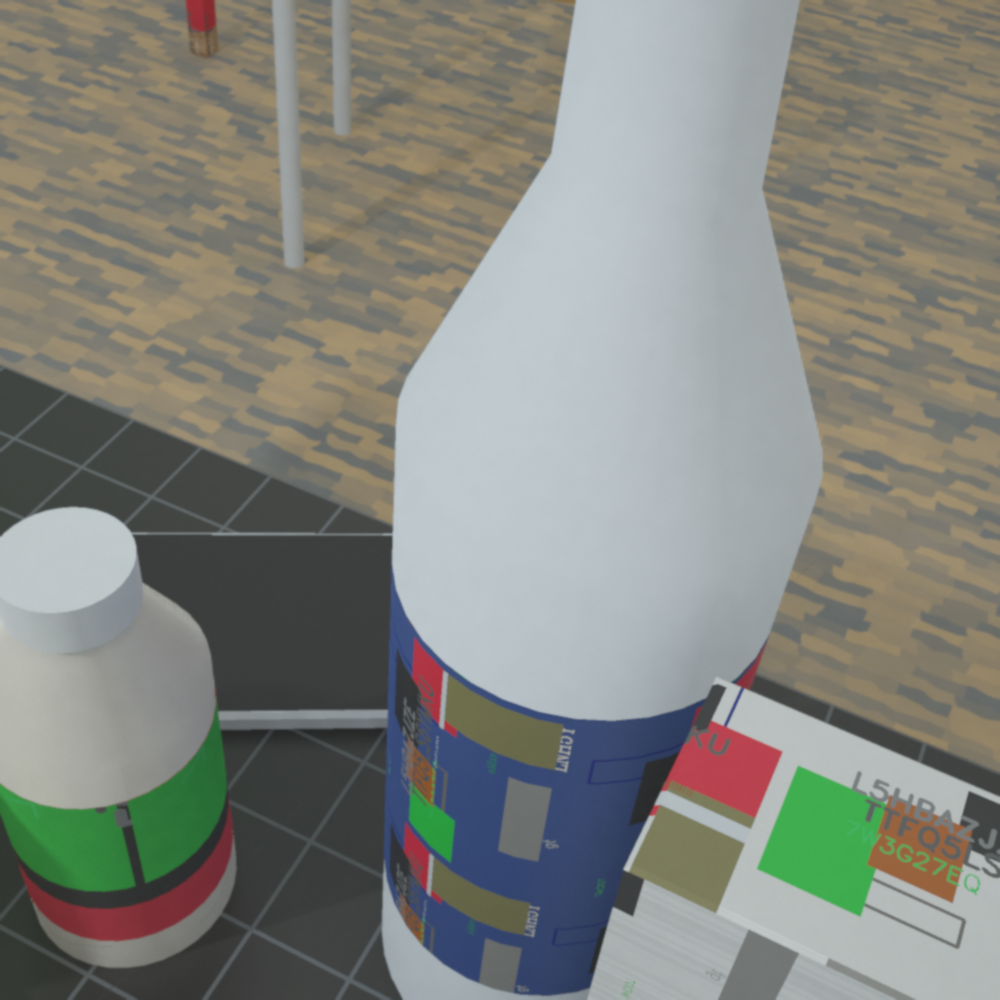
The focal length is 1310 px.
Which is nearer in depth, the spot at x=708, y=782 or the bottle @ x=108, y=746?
spot at x=708, y=782
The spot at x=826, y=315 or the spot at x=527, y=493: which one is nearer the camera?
spot at x=527, y=493
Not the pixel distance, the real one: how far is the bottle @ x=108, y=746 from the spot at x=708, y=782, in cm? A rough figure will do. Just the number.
15
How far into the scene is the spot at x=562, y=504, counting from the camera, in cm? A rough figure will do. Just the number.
20
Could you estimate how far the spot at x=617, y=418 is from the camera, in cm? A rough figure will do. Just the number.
20
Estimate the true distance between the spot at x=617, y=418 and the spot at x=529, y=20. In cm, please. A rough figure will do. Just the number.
247
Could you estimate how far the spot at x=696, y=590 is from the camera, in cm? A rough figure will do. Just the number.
21
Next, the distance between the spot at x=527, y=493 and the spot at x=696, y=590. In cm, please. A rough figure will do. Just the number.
3
